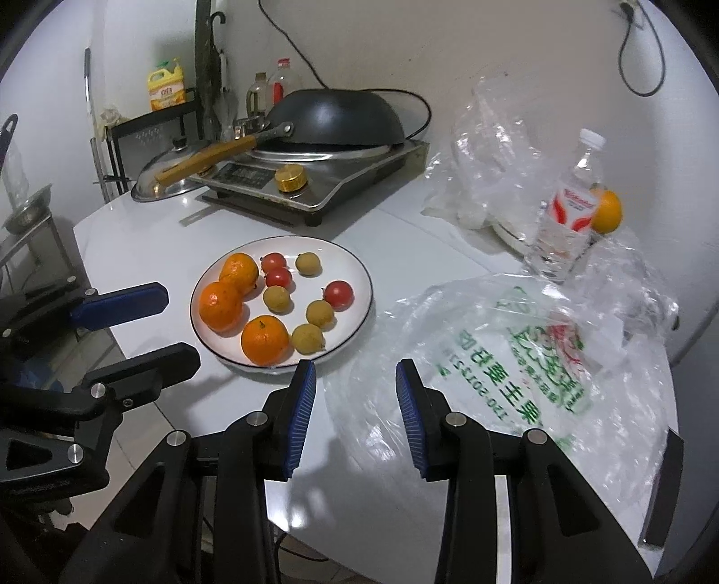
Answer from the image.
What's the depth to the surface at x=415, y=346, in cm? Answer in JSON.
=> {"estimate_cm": 22.5}
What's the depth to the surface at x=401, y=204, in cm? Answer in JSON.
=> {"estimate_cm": 47.1}
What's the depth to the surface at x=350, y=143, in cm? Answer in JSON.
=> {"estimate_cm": 42.3}
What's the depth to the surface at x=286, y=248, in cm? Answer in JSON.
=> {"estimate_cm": 31.3}
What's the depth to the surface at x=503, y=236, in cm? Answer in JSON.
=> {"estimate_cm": 38.2}
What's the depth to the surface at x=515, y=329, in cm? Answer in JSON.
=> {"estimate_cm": 25.8}
